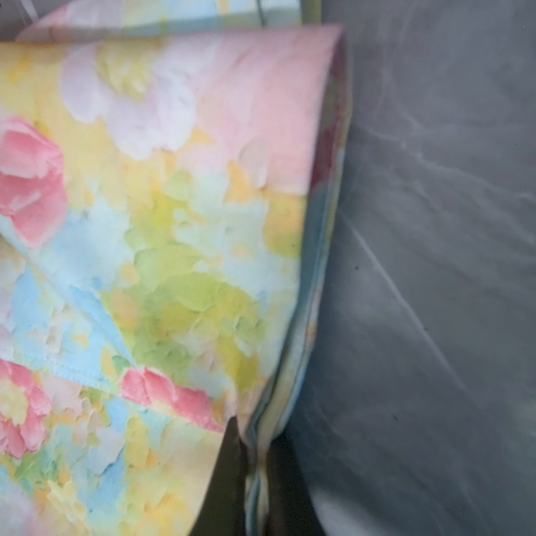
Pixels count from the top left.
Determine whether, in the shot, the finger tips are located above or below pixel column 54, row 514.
In the shot, the finger tips are above pixel column 54, row 514.

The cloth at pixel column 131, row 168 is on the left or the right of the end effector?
I'm going with left.

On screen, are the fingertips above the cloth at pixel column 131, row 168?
No.

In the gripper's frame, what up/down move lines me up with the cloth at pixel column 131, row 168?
It's 72 mm up in the gripper's frame.

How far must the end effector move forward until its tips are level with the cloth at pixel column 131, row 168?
21 mm along the approach axis.

